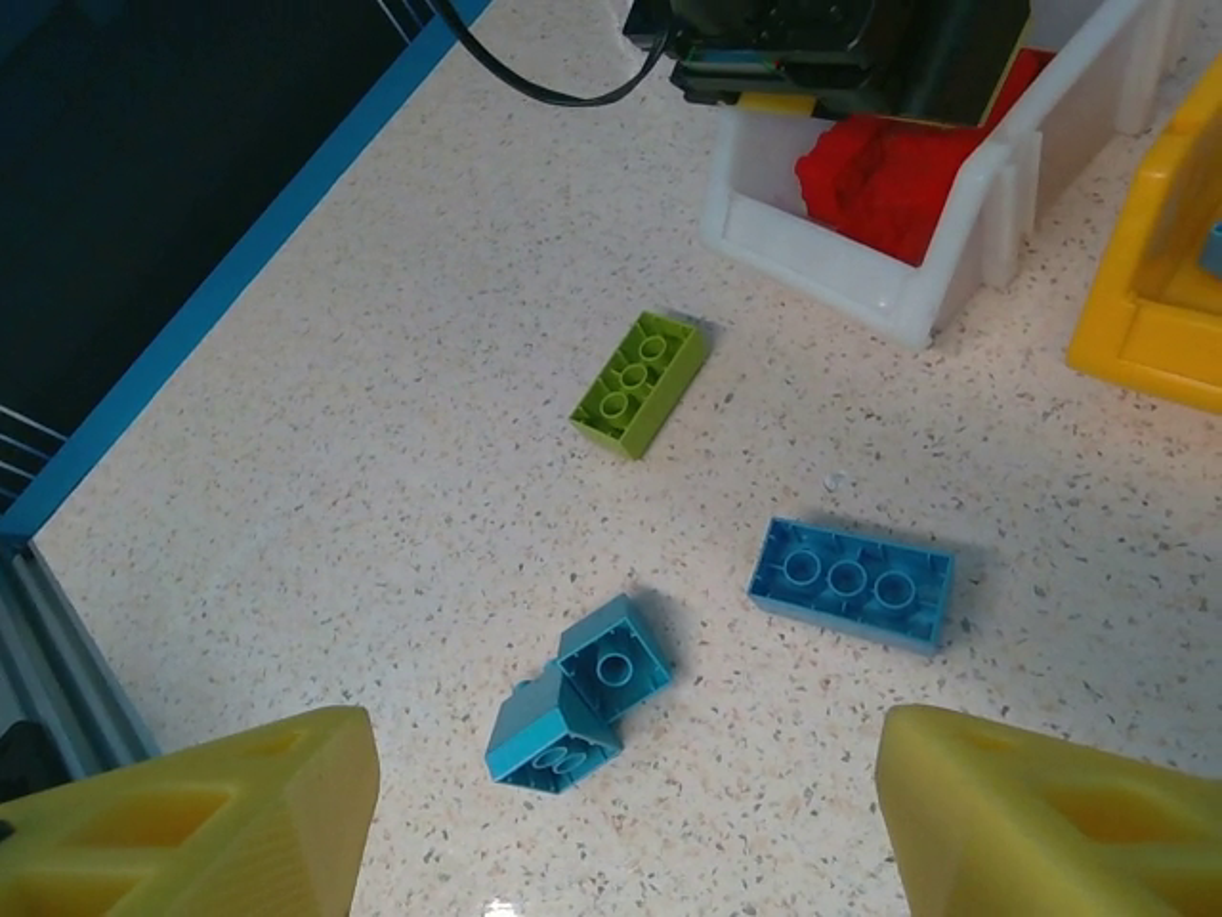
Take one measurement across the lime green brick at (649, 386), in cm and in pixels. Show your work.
True size ~ 3.8 cm
Opposite edges: (610, 360), (675, 404)
Size in pixels = sqrt((675 - 610)**2 + (404 - 360)**2) = 78 px
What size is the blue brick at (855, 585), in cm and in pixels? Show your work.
True size ~ 6.4 cm
Opposite edges: (758, 564), (946, 606)
Size in pixels = sqrt((946 - 758)**2 + (606 - 564)**2) = 193 px
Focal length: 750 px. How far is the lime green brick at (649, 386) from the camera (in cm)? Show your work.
Depth = focal length * true size / size in pixels = 750 * 3.8 / 78 = 36.5 cm
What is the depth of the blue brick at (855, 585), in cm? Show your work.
Depth = focal length * true size / size in pixels = 750 * 6.4 / 193 = 24.9 cm
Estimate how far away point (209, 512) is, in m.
0.447
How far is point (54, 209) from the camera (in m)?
0.516
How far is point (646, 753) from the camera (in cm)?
27.9
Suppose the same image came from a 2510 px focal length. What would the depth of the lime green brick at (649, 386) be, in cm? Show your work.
Depth = focal length * true size / size in pixels = 2510 * 3.8 / 78 = 122.3 cm
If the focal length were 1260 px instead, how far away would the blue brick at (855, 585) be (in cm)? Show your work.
Depth = focal length * true size / size in pixels = 1260 * 6.4 / 193 = 41.8 cm
